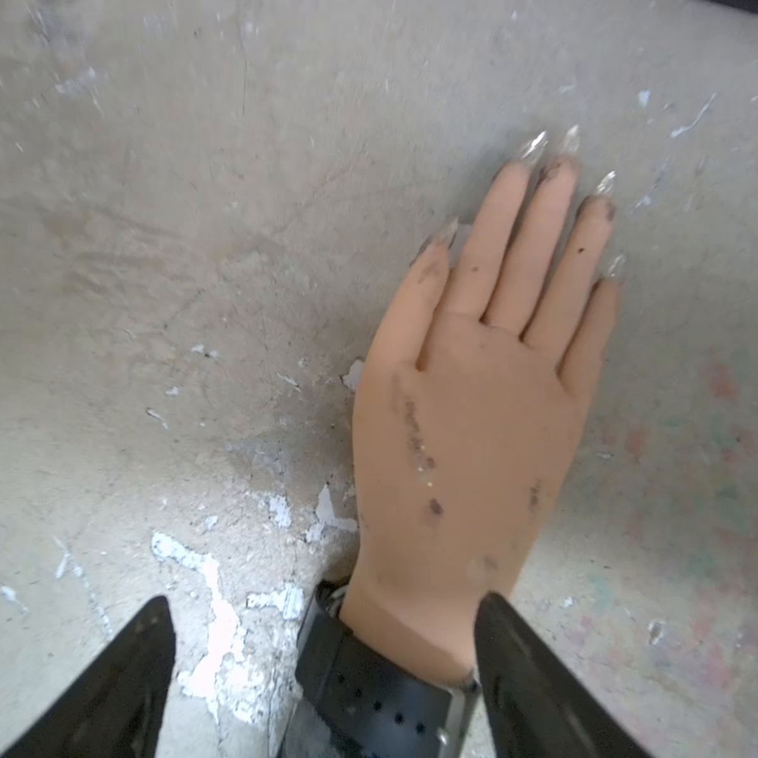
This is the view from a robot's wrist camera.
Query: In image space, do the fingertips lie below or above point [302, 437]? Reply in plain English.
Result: The fingertips appear below point [302, 437] in the photo.
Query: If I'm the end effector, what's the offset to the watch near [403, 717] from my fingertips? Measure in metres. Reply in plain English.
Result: The displacement from the fingertips to the watch near [403, 717] in the end-effector frame is 0.024 m to the right, 0.053 m down and 0.009 m forward.
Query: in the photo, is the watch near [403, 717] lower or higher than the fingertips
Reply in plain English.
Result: In the photo, the watch near [403, 717] appears lower than the fingertips.
